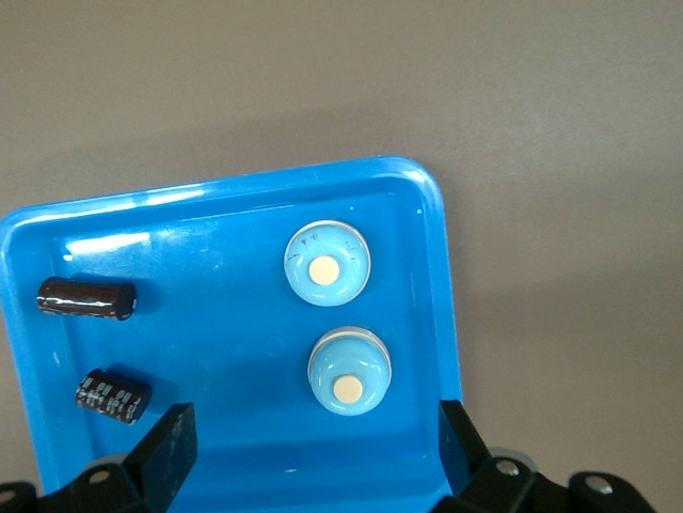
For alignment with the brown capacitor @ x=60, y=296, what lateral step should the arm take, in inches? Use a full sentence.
The TCP must translate sideways to align with the brown capacitor @ x=60, y=296, by 7.8 inches to the left.
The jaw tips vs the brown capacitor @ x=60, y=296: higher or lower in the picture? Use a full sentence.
In the picture, the jaw tips appear lower than the brown capacitor @ x=60, y=296.
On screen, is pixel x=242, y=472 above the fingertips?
No.
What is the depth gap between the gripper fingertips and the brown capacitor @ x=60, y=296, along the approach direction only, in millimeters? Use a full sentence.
To be level with the brown capacitor @ x=60, y=296, the gripper must still advance 145 millimeters.
